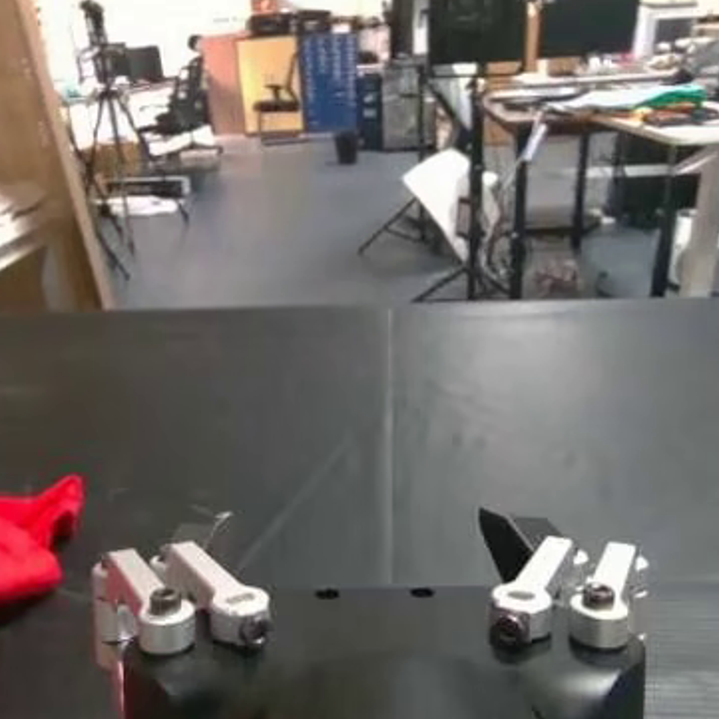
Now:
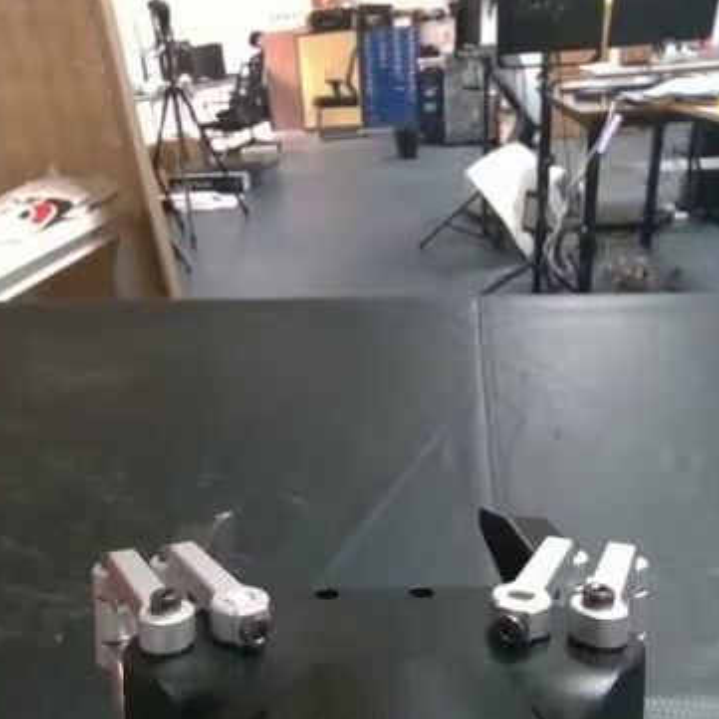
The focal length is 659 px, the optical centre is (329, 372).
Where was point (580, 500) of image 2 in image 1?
[474, 502]
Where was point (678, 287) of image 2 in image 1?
[604, 290]
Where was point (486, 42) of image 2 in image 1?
[419, 52]
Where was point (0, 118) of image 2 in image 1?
out of view
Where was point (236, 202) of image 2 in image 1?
[175, 206]
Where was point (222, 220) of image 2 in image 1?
[161, 225]
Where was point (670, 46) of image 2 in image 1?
[594, 59]
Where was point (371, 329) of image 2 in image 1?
[288, 339]
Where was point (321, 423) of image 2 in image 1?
[233, 433]
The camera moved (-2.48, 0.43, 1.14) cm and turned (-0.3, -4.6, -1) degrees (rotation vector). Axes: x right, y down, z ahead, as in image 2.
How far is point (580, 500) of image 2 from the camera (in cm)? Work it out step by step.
In image 1: (474, 502)
Lens distortion: small
With the camera's turn undone = (474, 502) rotated by (0.3, 4.6, 1) degrees = (528, 504)
Disparity in x = 528 - 580 = -52 px
Pixels from centre = 528 - 329 = 199 px
Depth = (focal length · move right - pixels from centre · move ahead) / disparity = (659 · (-2.48) - 199 · 1.14) / (-52) = (-1634.32 - 226.86) / (-52) = -1861.18 / (-52) = 35.8 cm
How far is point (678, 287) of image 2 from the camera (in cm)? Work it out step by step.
In image 1: (604, 290)
Lens distortion: small
With the camera's turn undone = (604, 290) rotated by (0.3, 4.6, 1) degrees = (670, 289)
Disparity in x = 670 - 678 = -8 px, too small to triangulate
Depth by eye ≈ 259.0 cm
